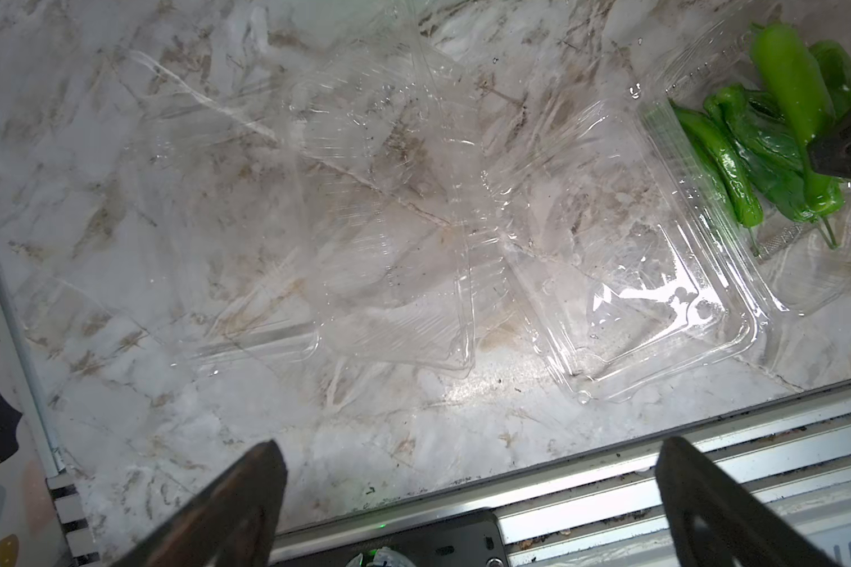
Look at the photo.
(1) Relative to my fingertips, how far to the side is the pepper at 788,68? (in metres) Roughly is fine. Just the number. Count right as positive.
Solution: 0.18
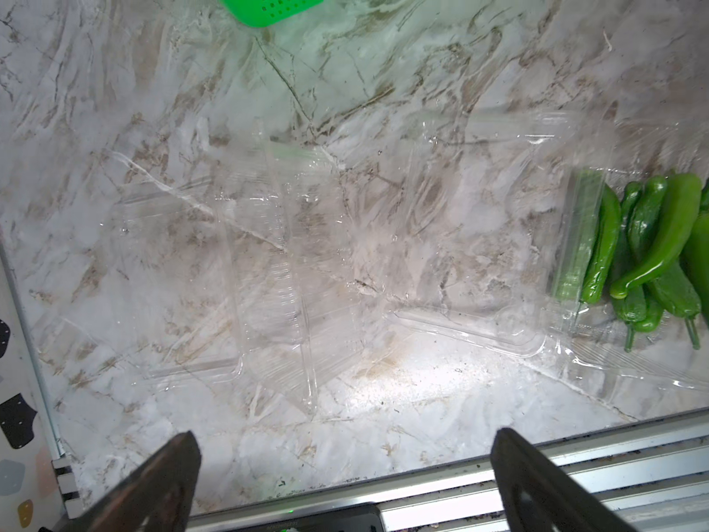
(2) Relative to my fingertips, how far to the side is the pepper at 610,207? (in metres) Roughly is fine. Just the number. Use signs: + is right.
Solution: 0.22
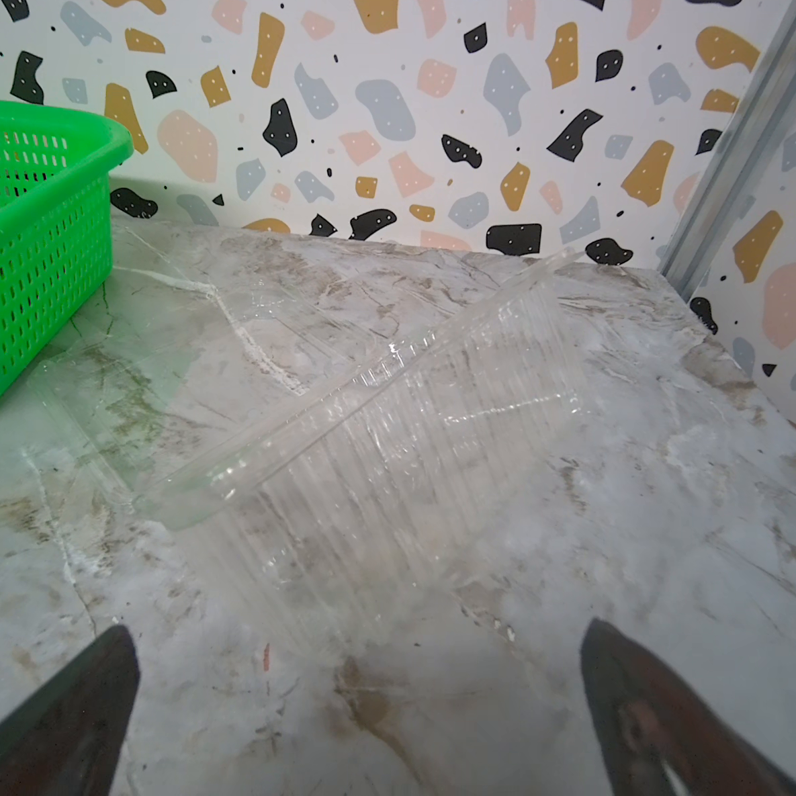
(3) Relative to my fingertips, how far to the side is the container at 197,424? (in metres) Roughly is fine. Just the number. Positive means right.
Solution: -0.09
